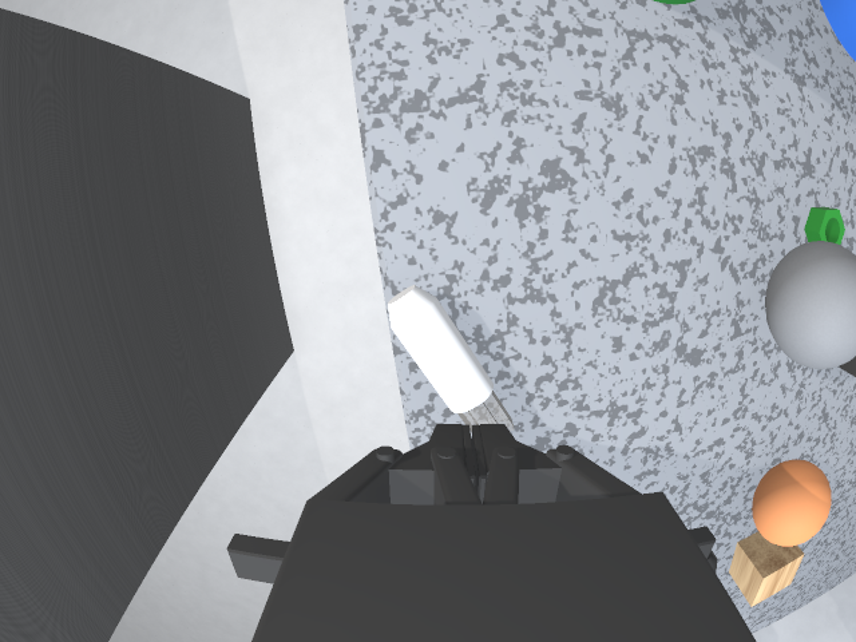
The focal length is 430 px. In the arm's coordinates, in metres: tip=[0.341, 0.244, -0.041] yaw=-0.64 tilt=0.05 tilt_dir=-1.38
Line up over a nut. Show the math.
Nut: pixel (819, 224)
Where the gripper would land: (465, 429)
Gap right in the picture ~ 0.129 m
Gap up in the picture ~ 0.076 m
Picture right, in the arm's axes = (cos(yaw), sin(yaw)) = (cos(-0.64), sin(-0.64)) = (0.802, -0.597)
Picture up, in the arm's axes = (-sin(yaw), cos(yaw)) = (0.597, 0.802)
Move = gap right * picture right + gap up * picture up = 0.129 * (0.802, -0.597) + 0.076 * (0.597, 0.802) = (0.149, -0.016) m
Goal = tip + move = (0.341, 0.244) + (0.149, -0.016) = (0.490, 0.228) m
Length of the move = sqrt(0.149**2 + (-0.016)**2) = 0.150 m
Lined up before the move (within 0.02 m)? 0.150 >= 0.02, so no
